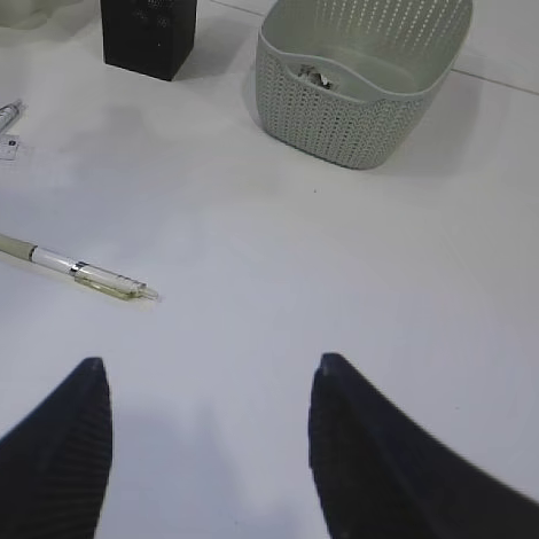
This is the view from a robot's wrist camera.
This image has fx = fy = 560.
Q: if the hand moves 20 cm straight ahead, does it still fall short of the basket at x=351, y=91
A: yes
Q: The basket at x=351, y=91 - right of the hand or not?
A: yes
